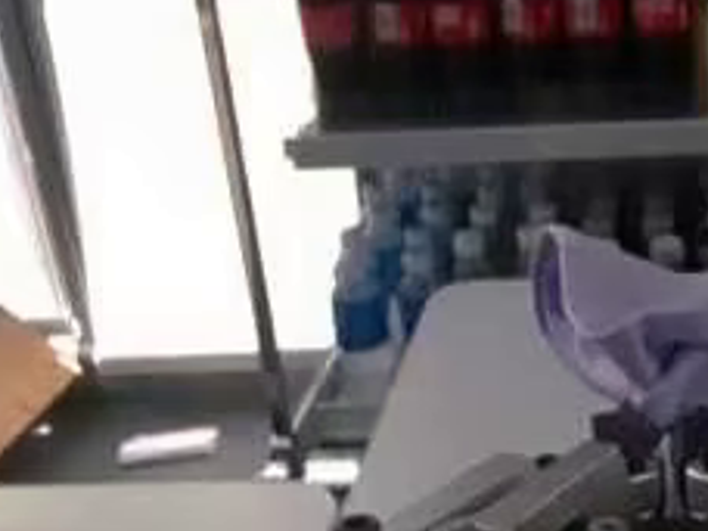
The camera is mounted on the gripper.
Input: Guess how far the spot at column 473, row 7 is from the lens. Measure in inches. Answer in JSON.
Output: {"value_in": 41.4}
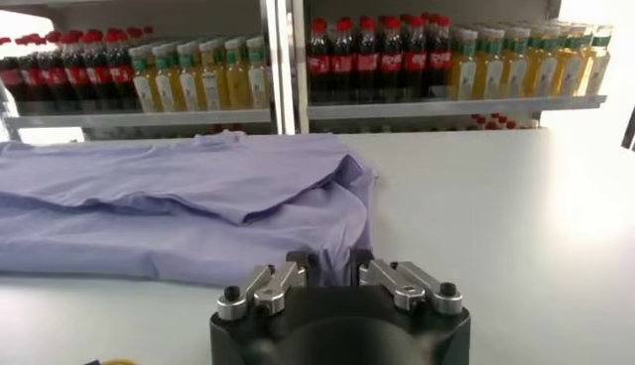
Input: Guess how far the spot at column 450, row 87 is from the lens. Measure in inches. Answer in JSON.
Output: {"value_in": 38.5}
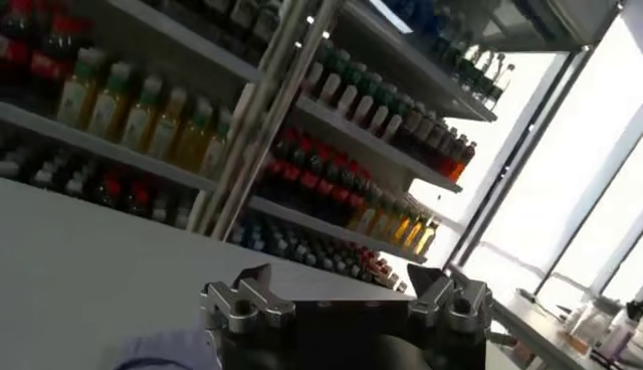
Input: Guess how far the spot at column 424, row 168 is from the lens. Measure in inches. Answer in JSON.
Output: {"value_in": 52.2}
